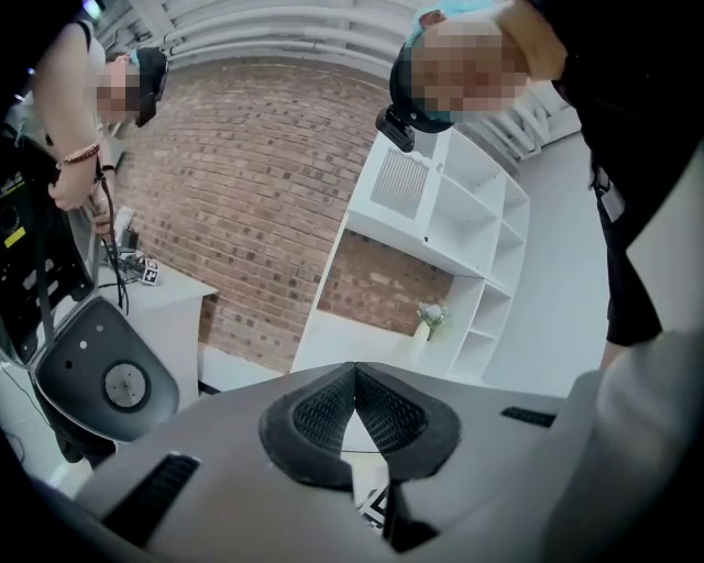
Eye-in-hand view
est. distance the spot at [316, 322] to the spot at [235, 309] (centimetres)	46.4
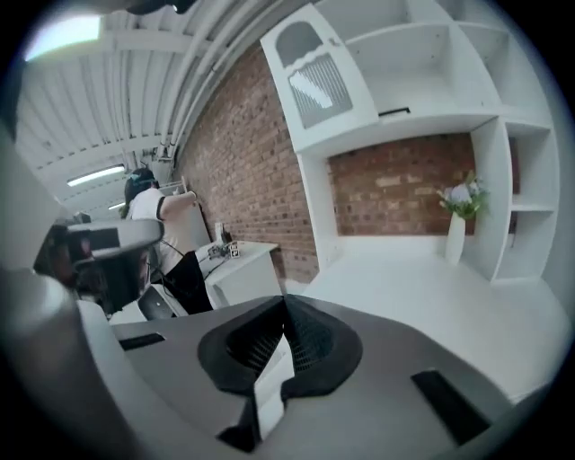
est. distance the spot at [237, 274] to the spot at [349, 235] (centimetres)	74.4
